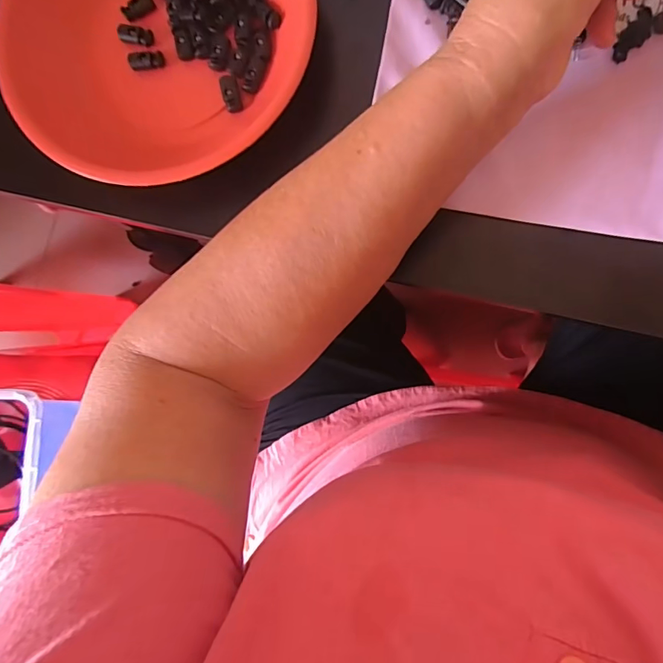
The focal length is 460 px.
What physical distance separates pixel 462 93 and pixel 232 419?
19.5 cm

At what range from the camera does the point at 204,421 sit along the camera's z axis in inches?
9.12

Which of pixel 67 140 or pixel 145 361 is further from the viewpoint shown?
pixel 67 140

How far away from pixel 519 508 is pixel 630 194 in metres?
0.19

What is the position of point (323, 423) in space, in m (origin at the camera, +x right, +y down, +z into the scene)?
(-0.004, 0.087, 0.444)

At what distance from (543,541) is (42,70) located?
0.39m

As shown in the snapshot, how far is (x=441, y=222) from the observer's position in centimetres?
26.1

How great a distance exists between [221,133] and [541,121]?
7.67 inches

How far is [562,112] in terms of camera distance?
25.3 centimetres

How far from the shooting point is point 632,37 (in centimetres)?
24.3

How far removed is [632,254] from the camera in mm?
241

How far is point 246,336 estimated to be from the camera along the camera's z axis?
237 millimetres

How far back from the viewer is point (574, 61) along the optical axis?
0.25m

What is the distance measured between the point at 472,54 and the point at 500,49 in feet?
0.04

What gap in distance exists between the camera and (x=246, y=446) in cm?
26.8

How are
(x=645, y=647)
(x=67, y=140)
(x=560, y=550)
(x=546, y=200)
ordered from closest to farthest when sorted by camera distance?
(x=645, y=647)
(x=560, y=550)
(x=546, y=200)
(x=67, y=140)

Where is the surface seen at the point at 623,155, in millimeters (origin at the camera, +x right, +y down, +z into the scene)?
(172, -104, 247)

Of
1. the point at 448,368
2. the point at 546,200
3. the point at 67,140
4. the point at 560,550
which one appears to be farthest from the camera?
the point at 448,368

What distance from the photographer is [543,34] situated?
176 millimetres

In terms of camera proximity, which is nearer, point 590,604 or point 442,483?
point 590,604

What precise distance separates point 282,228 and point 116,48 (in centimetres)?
20.0

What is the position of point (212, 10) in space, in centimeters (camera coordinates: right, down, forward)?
(-7.1, -20.0, 29.3)

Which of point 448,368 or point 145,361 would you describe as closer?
point 145,361
